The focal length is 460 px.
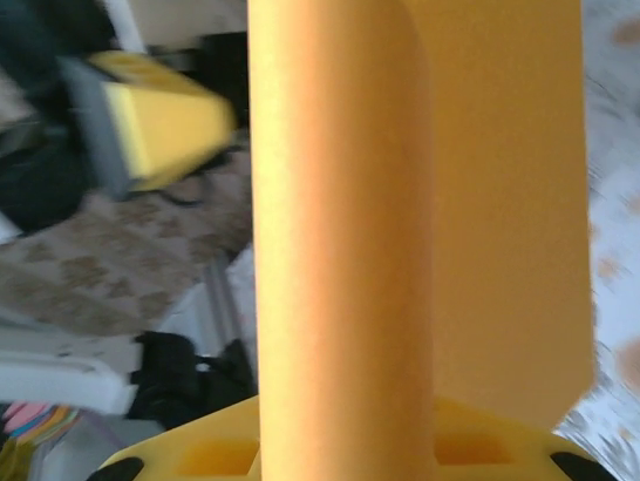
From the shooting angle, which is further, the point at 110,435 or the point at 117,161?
the point at 110,435

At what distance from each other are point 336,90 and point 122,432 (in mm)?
783

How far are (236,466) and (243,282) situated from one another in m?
0.64

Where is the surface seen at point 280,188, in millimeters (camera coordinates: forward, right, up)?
(46, -4, 5)

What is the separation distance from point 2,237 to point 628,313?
43.5 cm

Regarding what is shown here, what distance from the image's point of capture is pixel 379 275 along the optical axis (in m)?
0.04

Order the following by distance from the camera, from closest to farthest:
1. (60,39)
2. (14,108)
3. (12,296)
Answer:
(60,39) → (14,108) → (12,296)

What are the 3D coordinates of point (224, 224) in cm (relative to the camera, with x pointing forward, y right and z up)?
(78.7, -16.2, 2.7)

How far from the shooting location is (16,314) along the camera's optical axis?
750 millimetres

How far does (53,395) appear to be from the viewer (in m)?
0.42

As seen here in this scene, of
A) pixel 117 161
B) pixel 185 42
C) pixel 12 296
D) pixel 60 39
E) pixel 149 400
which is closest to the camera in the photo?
pixel 117 161

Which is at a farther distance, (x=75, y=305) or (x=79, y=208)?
(x=75, y=305)

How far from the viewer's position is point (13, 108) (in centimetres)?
57.3

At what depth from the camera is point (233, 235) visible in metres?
0.80

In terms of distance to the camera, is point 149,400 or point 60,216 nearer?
point 60,216

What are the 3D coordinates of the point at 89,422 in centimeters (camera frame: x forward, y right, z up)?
(82.8, -40.7, -32.3)

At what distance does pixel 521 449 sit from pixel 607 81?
0.47 metres

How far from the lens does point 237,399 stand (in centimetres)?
52.4

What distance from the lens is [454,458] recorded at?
0.07 meters

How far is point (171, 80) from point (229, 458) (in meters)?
0.14

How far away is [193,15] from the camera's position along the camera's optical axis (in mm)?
234

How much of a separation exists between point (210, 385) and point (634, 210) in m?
0.45

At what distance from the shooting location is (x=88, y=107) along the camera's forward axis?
17.7 cm
